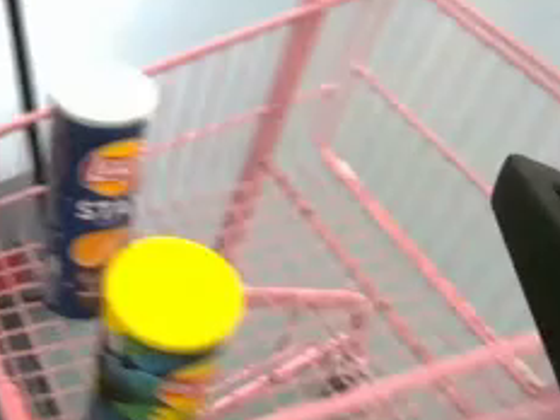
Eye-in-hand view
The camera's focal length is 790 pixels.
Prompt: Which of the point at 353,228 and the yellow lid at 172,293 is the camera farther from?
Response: the point at 353,228

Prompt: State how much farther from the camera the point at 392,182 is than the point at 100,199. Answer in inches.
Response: about 43.2 inches

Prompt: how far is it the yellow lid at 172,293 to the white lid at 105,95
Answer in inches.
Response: about 6.8 inches

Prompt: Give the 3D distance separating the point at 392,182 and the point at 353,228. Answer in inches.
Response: about 6.1 inches

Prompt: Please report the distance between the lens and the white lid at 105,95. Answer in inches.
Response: about 19.5 inches

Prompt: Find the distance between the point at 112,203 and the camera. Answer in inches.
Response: about 21.0 inches

